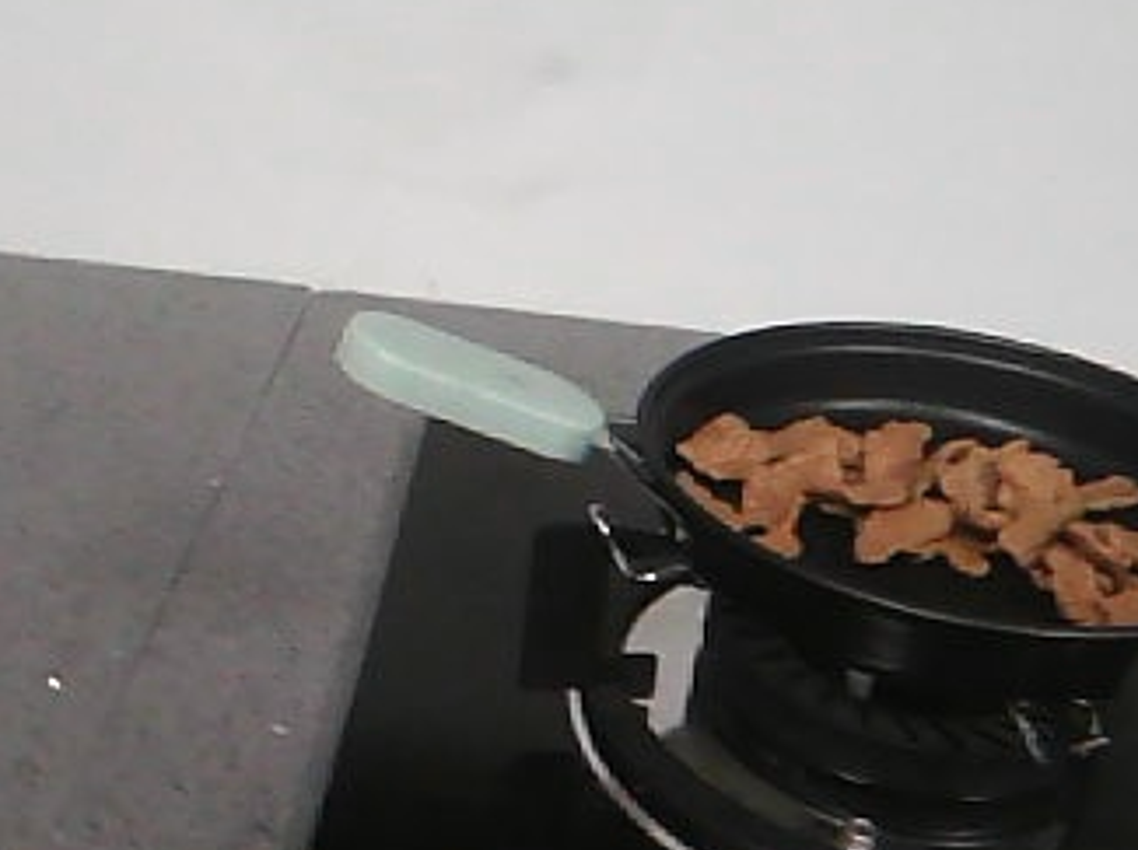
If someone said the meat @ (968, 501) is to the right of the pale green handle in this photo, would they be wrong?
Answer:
no
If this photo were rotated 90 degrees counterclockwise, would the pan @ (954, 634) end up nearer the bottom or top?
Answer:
top
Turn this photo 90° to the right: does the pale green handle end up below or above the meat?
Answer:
above
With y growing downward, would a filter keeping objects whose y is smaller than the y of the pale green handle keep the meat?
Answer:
no
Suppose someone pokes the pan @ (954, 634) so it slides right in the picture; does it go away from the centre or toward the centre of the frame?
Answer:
away from the centre
